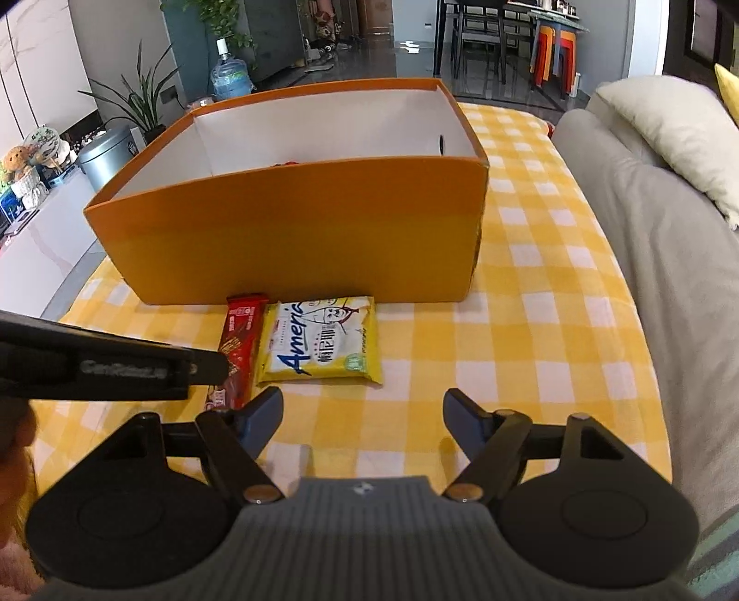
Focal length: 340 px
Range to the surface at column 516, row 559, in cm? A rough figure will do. 4cm
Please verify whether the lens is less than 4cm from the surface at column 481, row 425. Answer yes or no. no
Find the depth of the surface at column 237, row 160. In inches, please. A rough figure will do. 15in
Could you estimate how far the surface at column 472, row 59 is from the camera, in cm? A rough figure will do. 264cm
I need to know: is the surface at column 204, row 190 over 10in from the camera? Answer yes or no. no
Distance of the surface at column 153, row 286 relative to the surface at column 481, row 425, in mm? 276mm
